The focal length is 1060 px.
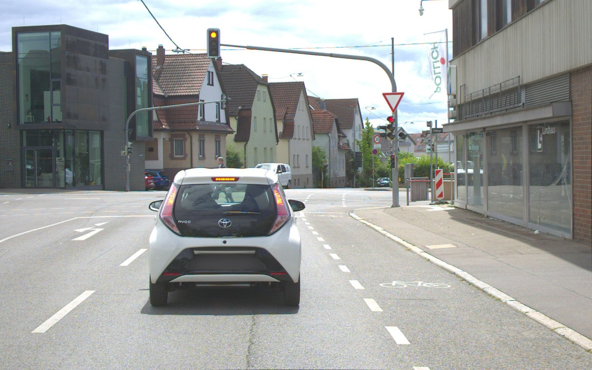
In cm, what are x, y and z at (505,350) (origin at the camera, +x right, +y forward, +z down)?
(179, 893, 142)

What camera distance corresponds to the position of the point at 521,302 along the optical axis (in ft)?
38.9

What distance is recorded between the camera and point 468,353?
877 centimetres

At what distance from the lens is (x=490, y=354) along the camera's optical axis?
8.80 metres

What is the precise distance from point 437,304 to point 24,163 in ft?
184

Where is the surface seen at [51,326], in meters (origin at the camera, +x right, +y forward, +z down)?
(-2.28, 9.92, 1.36)

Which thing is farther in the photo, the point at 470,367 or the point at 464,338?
the point at 464,338

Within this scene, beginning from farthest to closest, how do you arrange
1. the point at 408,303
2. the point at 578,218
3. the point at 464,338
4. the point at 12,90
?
the point at 12,90
the point at 578,218
the point at 408,303
the point at 464,338

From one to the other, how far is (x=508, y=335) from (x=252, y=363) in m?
2.83

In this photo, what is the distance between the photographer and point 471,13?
3069 centimetres

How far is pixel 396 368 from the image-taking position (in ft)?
26.5

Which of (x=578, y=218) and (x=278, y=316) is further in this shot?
(x=578, y=218)

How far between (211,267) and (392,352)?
2.49 meters

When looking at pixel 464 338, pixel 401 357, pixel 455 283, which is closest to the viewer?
pixel 401 357

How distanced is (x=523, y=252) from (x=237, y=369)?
10626mm

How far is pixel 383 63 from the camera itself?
37137 mm

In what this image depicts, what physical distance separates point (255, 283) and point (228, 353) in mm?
1882

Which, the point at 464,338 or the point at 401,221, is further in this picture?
the point at 401,221

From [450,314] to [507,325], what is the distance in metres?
0.78

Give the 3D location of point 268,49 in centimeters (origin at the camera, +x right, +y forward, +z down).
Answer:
(-89, 3675, -456)

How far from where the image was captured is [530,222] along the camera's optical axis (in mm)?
23285

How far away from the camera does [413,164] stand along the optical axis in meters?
71.4

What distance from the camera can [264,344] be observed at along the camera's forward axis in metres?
9.07
